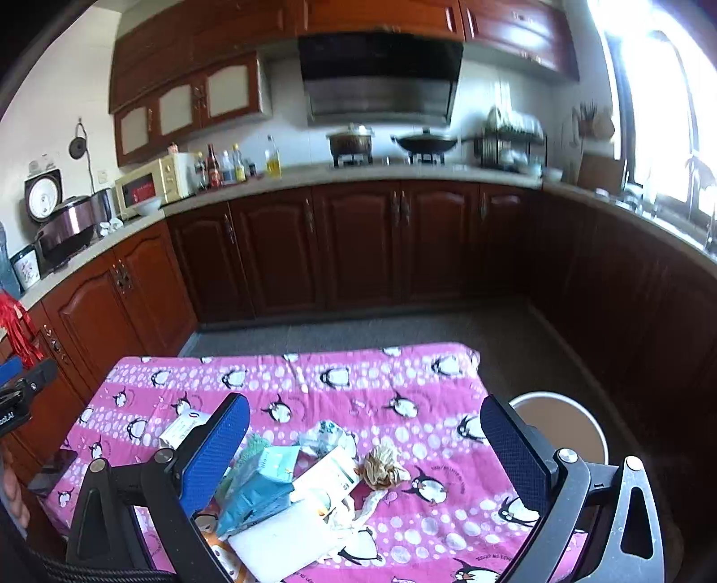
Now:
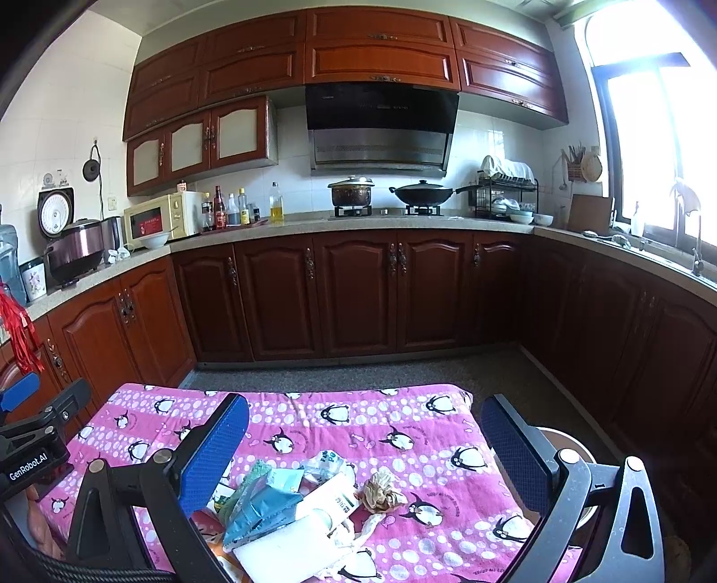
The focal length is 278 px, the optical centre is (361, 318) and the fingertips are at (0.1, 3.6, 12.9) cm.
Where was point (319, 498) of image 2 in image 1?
[316, 476]
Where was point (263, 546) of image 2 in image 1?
[258, 535]
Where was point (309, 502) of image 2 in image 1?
[306, 482]
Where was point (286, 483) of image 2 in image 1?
[279, 465]
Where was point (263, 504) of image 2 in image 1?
[253, 493]
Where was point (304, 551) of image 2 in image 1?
[300, 539]
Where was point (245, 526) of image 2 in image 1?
[237, 516]
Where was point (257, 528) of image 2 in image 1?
[250, 518]
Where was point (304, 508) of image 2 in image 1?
[300, 488]
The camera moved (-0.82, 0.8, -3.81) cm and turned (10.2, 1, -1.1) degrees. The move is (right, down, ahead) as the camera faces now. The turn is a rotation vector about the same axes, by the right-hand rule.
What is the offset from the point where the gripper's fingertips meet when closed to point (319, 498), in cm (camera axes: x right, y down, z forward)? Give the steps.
Same point in image 1: (316, 476)
Lens distortion: too large to triangulate
Estimated depth ~ 26.5 cm
Right of the camera ~ -4.7 cm
Down from the camera ~ 20.3 cm
Offset = (right, down, depth) - fingertips = (-4.7, 20.3, 26.5) - (0.1, 3.6, 12.9) = (-4.8, 16.7, 13.6) cm
Between the fingers? no
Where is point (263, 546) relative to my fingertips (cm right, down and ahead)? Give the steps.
Same point in image 1: (258, 535)
Lens distortion: noticeable, but triangulation still works here
With the camera's turn undone = (258, 535) rotated by (-10.2, -1, 1.1) degrees = (228, 628)
Parallax in y = 628 - 546 = 82 px
Pixels from centre = 628 - 318 = 310 px
Depth = (focal length * move down - pixels from centre * move ahead) / parallax = (278 * 0.8 - 310 * (-3.81)) / 82 = (222.4 - (-1181.1)) / 82 = 1403.5 / 82 = 17.1 cm
Right of the camera ~ -8.6 cm
Down from the camera ~ 20.0 cm
Offset = (right, down, depth) - fingertips = (-8.6, 20.0, 17.1) - (0.1, 3.6, 12.9) = (-8.7, 16.4, 4.2) cm
Between the fingers? no
